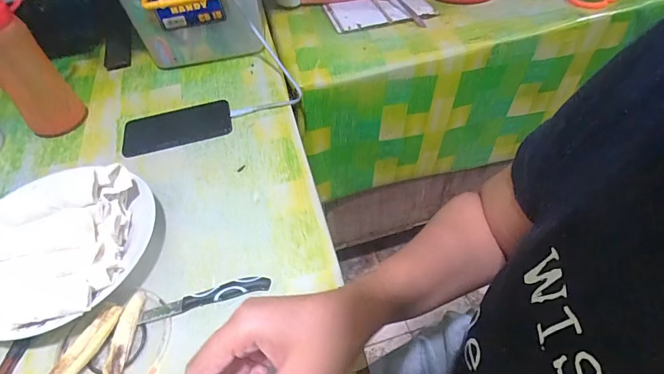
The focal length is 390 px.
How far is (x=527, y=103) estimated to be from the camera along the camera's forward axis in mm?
817

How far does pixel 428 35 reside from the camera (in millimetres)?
732

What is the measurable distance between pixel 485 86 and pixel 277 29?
1.347ft

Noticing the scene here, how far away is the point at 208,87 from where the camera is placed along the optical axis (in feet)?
2.047

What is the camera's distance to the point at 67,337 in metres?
0.376

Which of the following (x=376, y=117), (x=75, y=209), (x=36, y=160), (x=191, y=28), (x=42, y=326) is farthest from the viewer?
(x=376, y=117)

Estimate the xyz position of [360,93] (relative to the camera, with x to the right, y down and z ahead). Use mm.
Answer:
(49, -164, 679)

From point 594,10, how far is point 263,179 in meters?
0.697

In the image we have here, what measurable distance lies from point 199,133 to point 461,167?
622 millimetres

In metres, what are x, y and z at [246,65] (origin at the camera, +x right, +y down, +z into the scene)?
(-0.145, -0.205, 0.657)

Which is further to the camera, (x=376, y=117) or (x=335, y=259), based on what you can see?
(x=376, y=117)

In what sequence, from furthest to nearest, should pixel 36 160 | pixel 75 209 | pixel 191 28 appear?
pixel 191 28, pixel 36 160, pixel 75 209

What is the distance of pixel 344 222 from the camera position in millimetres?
949

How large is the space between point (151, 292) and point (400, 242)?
0.953 m

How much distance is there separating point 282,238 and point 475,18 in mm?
611

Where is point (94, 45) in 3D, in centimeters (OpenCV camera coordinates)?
(-43.4, -25.8, 70.6)

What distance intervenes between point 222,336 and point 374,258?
3.473 ft

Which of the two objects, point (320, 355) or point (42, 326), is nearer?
point (320, 355)

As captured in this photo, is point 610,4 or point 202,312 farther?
point 610,4

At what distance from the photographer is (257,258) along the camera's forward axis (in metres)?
0.422

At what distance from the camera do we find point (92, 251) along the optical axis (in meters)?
0.382

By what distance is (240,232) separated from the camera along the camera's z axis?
1.471 ft

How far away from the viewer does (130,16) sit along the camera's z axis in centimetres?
60.3
